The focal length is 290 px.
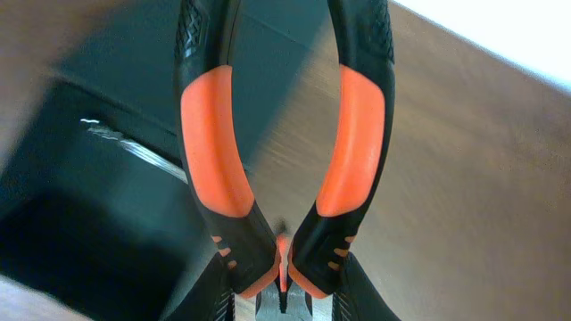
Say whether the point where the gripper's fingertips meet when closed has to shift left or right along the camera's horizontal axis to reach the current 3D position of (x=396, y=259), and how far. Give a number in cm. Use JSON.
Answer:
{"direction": "right", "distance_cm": 14.0}

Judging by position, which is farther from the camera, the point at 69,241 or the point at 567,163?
the point at 567,163

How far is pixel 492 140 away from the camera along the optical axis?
0.370 meters

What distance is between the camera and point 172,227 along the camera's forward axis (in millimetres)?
338

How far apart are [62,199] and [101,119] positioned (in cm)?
10.1

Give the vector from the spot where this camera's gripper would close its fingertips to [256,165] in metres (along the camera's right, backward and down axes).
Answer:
(-0.032, -0.255, -0.028)

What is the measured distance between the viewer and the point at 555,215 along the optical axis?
0.372 meters

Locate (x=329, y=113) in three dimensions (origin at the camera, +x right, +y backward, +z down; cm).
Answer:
(5.8, -35.8, -5.7)

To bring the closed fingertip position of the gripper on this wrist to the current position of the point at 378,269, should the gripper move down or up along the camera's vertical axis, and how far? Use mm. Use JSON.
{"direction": "down", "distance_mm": 100}

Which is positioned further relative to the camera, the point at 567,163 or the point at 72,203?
the point at 567,163

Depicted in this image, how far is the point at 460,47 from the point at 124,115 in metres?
0.428

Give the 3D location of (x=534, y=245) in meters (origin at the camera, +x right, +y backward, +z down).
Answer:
(0.323, -0.368, 0.111)

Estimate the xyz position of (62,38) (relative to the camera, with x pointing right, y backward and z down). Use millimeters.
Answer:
(-262, -340, -143)

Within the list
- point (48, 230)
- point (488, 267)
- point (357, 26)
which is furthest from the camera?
point (488, 267)

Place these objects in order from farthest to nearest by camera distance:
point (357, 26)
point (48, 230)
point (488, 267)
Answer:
point (488, 267) → point (48, 230) → point (357, 26)

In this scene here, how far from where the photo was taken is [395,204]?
35.8 cm

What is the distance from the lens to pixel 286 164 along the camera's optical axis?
1.154 feet

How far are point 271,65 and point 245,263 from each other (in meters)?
0.310

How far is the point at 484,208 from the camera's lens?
0.366 m

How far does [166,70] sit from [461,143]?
14.87 inches

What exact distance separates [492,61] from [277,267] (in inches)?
17.01

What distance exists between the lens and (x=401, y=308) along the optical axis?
13.90 inches

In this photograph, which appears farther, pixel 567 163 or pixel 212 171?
pixel 567 163

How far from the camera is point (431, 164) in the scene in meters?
0.363

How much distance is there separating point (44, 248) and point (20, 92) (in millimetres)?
182

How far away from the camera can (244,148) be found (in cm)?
34.9

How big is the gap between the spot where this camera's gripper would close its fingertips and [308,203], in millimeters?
259
